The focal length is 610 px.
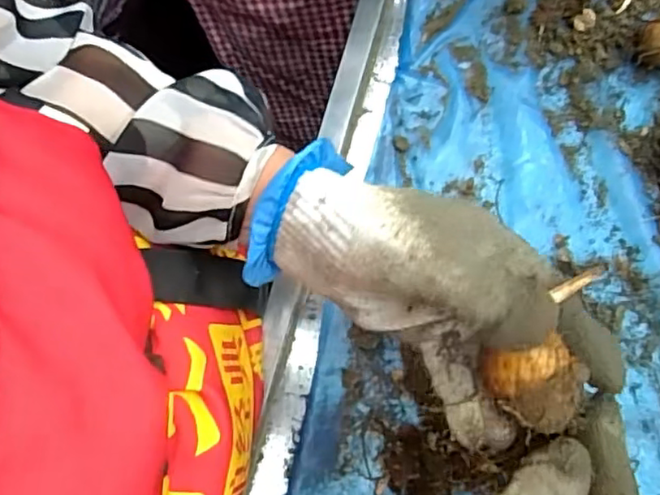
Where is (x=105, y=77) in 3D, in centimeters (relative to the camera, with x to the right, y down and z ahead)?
(-10.9, -8.3, 30.2)

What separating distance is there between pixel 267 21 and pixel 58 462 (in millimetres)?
492

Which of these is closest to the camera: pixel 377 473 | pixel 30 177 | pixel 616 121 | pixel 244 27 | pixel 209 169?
pixel 30 177

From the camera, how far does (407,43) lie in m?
0.487

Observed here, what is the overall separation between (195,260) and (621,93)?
13.80 inches

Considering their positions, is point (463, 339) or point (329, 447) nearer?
point (463, 339)

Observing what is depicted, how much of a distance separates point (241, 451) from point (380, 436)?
117 mm

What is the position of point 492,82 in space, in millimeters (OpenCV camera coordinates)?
(128, -130, 474)

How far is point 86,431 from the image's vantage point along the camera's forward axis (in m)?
0.191

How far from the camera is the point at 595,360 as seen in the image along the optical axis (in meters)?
0.263

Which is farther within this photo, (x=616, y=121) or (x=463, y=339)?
(x=616, y=121)

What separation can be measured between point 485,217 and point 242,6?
0.385m

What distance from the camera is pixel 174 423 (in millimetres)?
295

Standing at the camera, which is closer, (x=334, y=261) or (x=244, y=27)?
(x=334, y=261)

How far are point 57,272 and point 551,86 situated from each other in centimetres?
40.1

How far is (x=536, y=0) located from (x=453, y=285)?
1.093 feet

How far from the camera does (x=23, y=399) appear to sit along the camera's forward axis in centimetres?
17.4

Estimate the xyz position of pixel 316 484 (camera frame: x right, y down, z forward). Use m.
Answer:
(-0.009, 0.158, 0.409)

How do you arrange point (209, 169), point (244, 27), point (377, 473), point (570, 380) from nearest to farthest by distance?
point (570, 380), point (209, 169), point (377, 473), point (244, 27)

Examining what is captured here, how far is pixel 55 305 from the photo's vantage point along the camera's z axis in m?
0.195

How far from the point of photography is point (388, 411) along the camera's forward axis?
0.418 m

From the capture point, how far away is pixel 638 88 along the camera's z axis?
468 millimetres

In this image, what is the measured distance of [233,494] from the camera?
0.327m
